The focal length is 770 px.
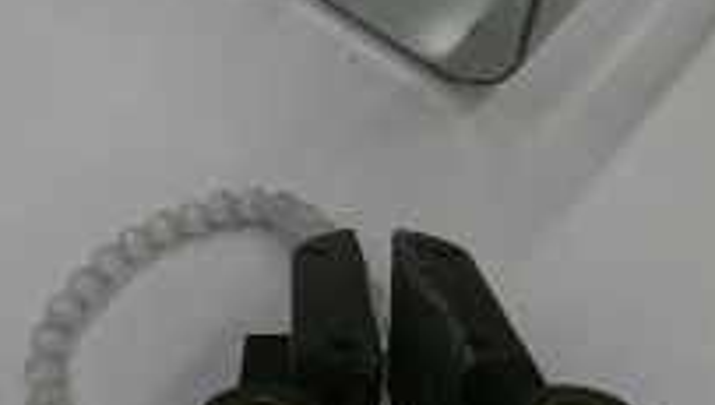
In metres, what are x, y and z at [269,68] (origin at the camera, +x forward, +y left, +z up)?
(0.155, 0.018, 0.026)

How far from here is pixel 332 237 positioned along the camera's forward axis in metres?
0.112

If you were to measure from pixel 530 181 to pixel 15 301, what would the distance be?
0.314ft

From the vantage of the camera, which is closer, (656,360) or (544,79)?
(656,360)

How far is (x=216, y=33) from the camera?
0.523ft

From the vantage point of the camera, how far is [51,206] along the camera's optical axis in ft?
0.468

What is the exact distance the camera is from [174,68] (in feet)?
0.512

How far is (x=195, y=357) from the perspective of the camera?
0.421 ft

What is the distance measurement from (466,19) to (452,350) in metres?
0.071

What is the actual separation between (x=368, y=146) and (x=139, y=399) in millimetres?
62

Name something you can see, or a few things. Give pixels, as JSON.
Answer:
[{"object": "bracelet", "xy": [156, 318]}]

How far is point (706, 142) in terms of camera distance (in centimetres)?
14.5

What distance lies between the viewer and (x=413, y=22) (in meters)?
0.151

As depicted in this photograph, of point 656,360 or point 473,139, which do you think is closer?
point 656,360

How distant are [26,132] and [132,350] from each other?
0.171 ft

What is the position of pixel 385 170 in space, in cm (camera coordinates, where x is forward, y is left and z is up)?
(14.4, -0.5, 0.6)

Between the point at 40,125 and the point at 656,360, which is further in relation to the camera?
the point at 40,125

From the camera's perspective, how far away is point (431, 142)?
146 millimetres
